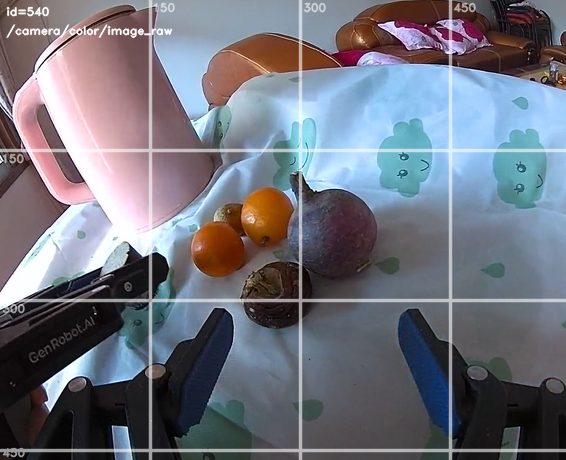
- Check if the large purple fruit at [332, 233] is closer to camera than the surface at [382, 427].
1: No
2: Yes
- 1
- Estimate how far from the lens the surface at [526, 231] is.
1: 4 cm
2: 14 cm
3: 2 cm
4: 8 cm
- 2
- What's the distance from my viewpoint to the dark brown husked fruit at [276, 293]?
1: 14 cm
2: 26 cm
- 1
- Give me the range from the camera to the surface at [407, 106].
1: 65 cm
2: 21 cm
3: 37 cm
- 2
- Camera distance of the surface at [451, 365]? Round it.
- 7 cm.
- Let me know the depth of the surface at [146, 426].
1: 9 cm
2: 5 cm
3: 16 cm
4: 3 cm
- 2
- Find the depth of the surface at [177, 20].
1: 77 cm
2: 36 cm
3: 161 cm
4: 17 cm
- 3
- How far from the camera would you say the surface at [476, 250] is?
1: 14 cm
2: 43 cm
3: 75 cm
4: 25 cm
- 1
